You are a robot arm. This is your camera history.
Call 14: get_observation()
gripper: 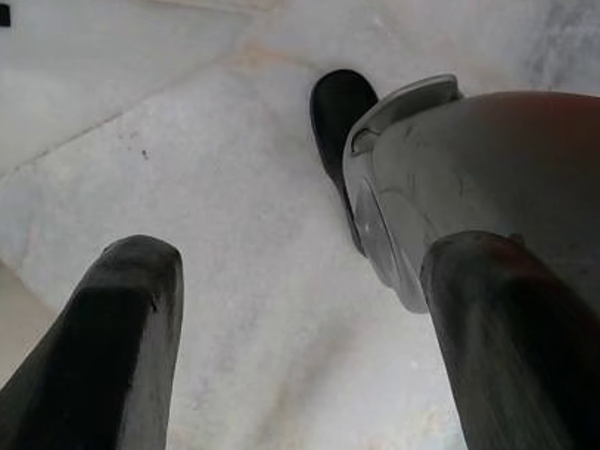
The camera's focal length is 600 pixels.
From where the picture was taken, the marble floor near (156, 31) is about 58 cm away.
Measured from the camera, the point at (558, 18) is 59 cm away.
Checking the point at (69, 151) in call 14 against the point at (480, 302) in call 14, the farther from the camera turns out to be the point at (69, 151) in call 14.
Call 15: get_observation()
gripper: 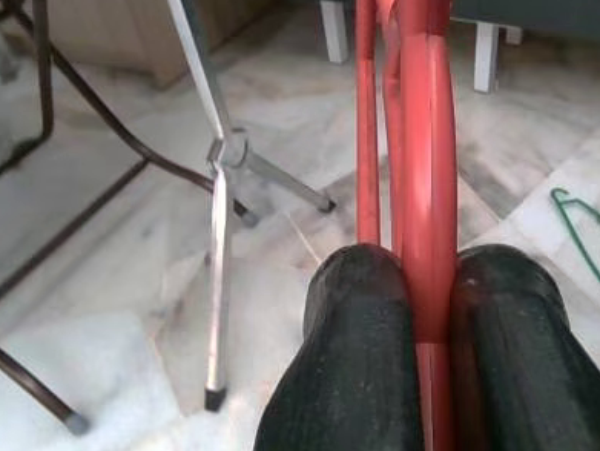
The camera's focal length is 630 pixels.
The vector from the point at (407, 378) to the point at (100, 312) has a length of 106 cm.
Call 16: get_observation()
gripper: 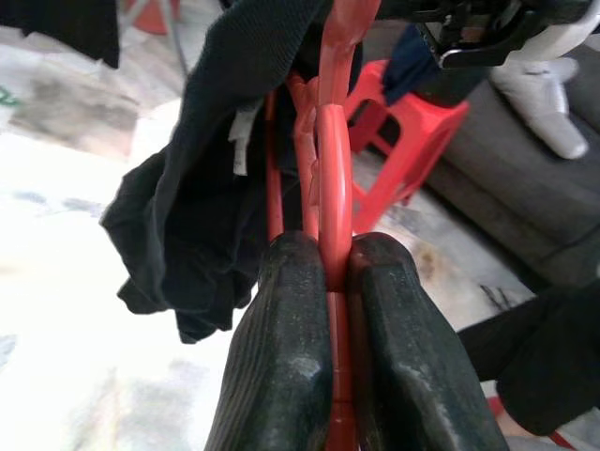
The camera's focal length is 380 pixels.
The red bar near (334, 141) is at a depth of 9 cm.
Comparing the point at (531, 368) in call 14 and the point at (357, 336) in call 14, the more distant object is the point at (357, 336) in call 14.
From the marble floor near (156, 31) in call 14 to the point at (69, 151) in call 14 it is 15 cm.
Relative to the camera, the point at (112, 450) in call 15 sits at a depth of 89 cm.
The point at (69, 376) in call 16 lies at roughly 71 cm from the camera.
